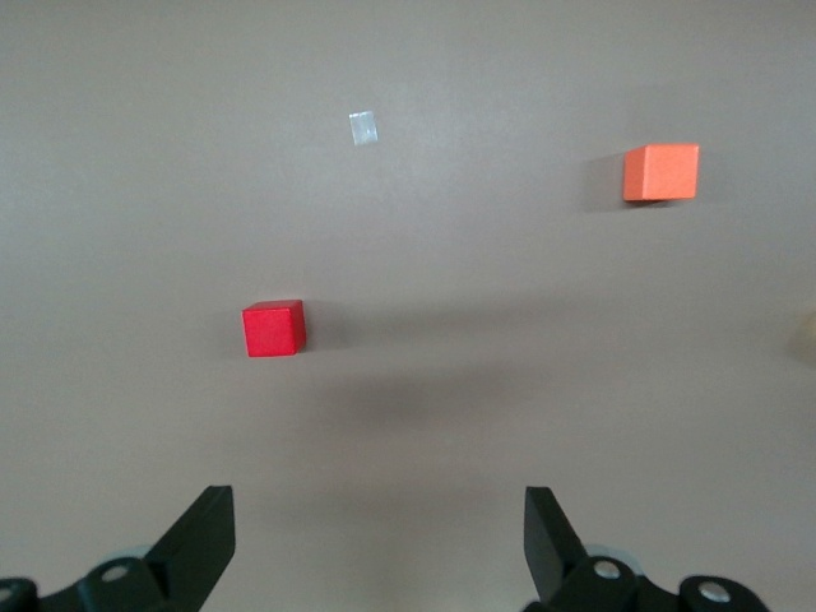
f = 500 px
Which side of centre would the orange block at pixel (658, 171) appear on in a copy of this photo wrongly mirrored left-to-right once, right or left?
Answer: left
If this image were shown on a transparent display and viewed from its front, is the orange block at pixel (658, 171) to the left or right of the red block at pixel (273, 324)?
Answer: right
